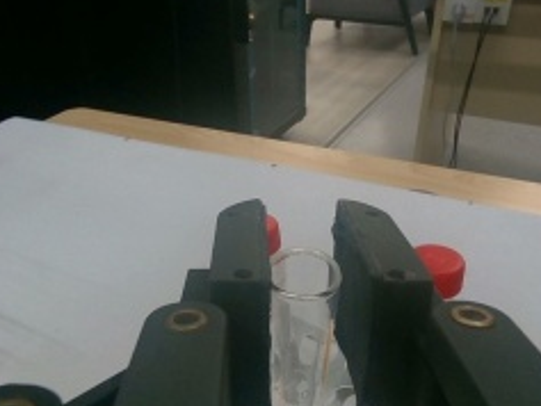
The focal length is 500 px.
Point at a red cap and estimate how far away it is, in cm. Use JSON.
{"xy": [441, 258], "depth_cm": 17.7}
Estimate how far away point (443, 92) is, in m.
1.54
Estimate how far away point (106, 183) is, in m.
0.52
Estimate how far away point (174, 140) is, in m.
0.64
